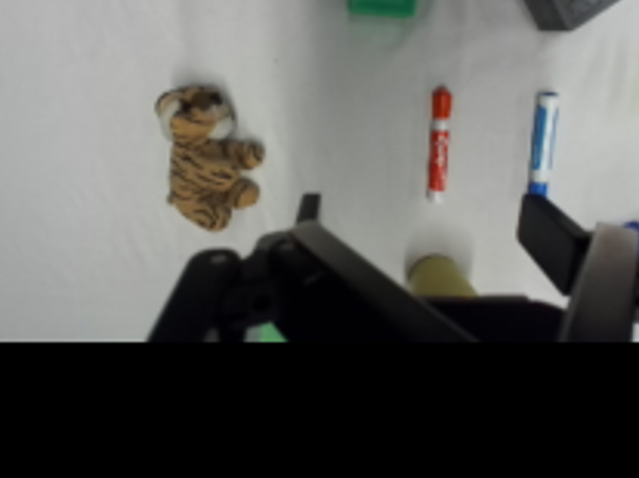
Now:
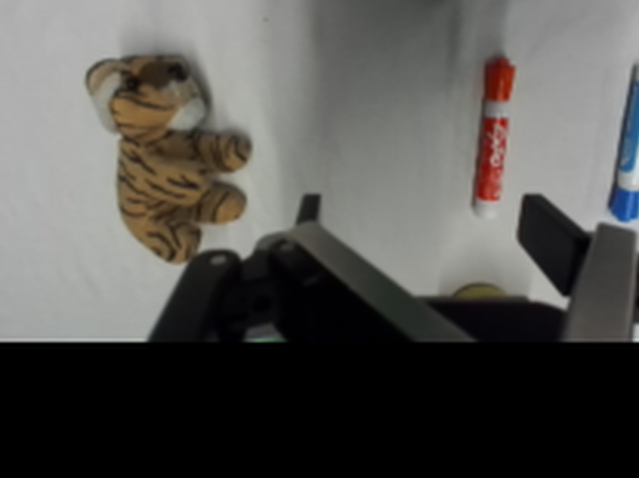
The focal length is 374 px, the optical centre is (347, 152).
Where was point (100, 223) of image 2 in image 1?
[148, 208]
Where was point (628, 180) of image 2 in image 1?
[538, 175]
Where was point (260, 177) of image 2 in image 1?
[271, 174]
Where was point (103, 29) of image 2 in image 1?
[160, 66]
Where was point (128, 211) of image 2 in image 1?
[179, 195]
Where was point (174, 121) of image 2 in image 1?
[213, 133]
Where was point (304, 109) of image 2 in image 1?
[303, 124]
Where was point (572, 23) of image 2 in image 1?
[492, 65]
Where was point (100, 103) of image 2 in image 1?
[164, 120]
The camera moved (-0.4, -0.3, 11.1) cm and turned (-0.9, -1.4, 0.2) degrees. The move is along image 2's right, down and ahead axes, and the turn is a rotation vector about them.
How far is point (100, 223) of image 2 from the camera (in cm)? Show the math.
Same point in image 1: (148, 208)
Lens distortion: small
Corrected for the turn = (148, 208) rotated by (0.9, 1.4, -0.2) degrees = (160, 202)
Shift in x = 160 − 100 = 60 px
Pixels from centre = 160 − 347 = -187 px
Depth = (focal length × move right − pixels from centre × move ahead) / shift = (374 × (-0.4) − (-187) × 11.1) / 60 = (-149.6 − (-2075.7)) / 60 = 1926.1 / 60 = 32.1 cm
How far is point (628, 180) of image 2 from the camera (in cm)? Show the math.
Same point in image 1: (538, 175)
Lens distortion: small
Corrected for the turn = (538, 175) rotated by (0.9, 1.4, -0.2) degrees = (550, 169)
Shift in x = 550 − 628 = -78 px
Pixels from centre = 550 − 347 = 203 px
Depth = (focal length × move right − pixels from centre × move ahead) / shift = (374 × (-0.4) − 203 × 11.1) / (-78) = (-149.6 − 2253.3) / (-78) = -2402.9 / (-78) = 30.8 cm
